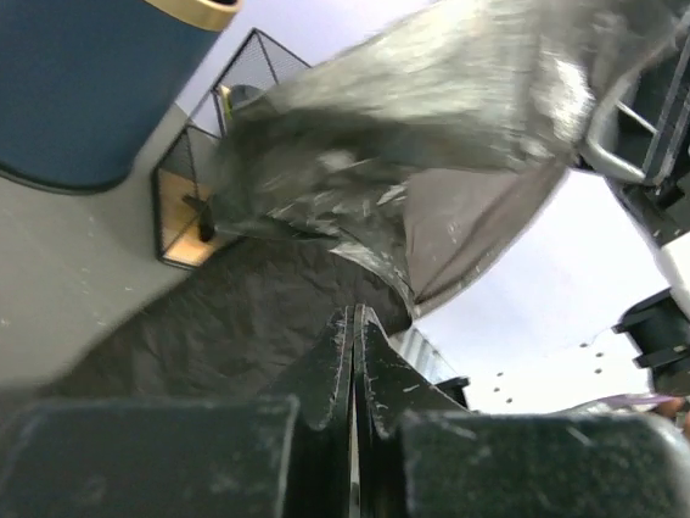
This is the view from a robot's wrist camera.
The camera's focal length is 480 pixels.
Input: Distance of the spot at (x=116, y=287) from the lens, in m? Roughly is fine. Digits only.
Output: 0.51
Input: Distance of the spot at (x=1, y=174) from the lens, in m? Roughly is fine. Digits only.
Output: 0.49
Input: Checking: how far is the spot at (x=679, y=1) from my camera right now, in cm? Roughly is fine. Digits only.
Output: 21
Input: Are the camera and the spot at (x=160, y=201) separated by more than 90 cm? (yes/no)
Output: no
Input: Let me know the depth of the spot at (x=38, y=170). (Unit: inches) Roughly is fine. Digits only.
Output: 20
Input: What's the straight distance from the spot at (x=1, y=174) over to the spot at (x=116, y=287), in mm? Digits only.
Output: 161
